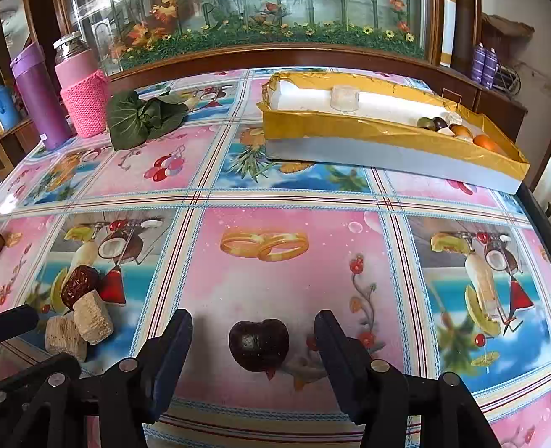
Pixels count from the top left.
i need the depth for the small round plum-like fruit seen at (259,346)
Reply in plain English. 10 cm or so.
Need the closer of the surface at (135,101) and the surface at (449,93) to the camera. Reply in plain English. the surface at (135,101)
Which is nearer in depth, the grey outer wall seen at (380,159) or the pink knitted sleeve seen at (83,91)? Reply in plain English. The grey outer wall is nearer the lens.
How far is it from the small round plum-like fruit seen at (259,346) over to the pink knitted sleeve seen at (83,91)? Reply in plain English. I get 42 cm.
